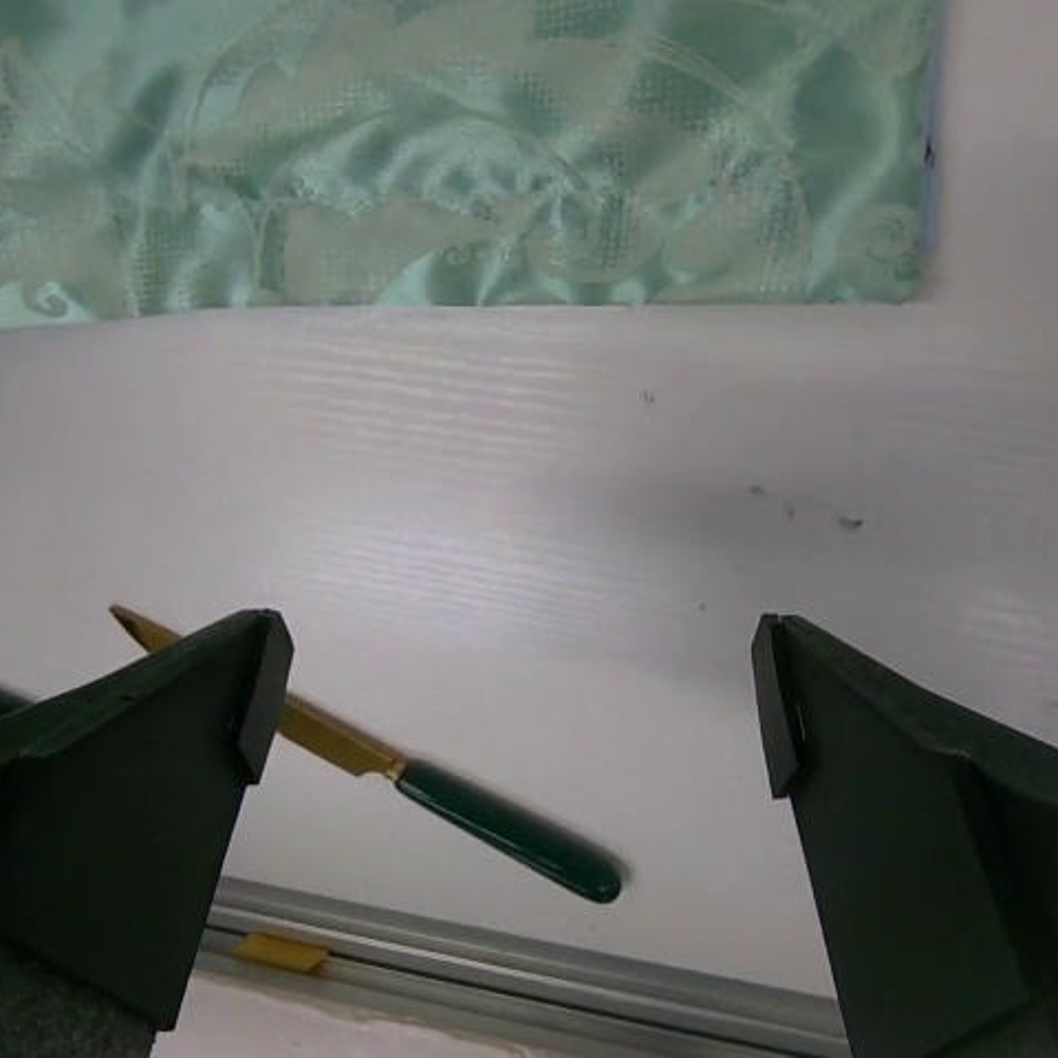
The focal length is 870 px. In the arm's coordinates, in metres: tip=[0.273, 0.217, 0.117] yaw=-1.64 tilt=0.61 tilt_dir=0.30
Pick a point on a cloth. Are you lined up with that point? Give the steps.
Cloth: at (42, 159)
Going straight down, the gripper lands at: (621, 486)
Offset right in the picture ≈ -0.166 m
Offset up in the picture ≈ 0.090 m
Picture right, in the arm's axes = (cos(yaw), sin(yaw)) = (cos(-1.64), sin(-1.64)) = (-0.069, -0.998)
Picture up, in the arm's axes = (-sin(yaw), cos(yaw)) = (0.998, -0.069)
Move = offset right · picture right + offset up · picture up = -0.166 · (-0.069, -0.998) + 0.090 · (0.998, -0.069) = (0.101, 0.159) m
Goal = tip + move = (0.273, 0.217) + (0.101, 0.159) = (0.374, 0.376) m
Distance to move = √(0.101² + 0.159²) = 0.188 m
Lined up (within 0.02 m)? 0.188 ≥ 0.02, so no
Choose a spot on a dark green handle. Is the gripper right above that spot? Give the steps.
Dark green handle: at (494, 821)
Going straight down, the gripper lands at: (621, 486)
Offset right in the picture ≈ -0.039 m
Offset up in the picture ≈ -0.115 m
Picture right, in the arm's axes = (cos(yaw), sin(yaw)) = (cos(-1.64), sin(-1.64)) = (-0.069, -0.998)
Picture up, in the arm's axes = (-sin(yaw), cos(yaw)) = (0.998, -0.069)
Move = offset right · picture right + offset up · picture up = -0.039 · (-0.069, -0.998) + (-0.115) · (0.998, -0.069) = (-0.112, 0.047) m
Goal = tip + move = (0.273, 0.217) + (-0.112, 0.047) = (0.161, 0.264) m
Distance to move = √((-0.112)² + 0.047²) = 0.121 m
Lined up (within 0.02 m)? 0.121 ≥ 0.02, so no
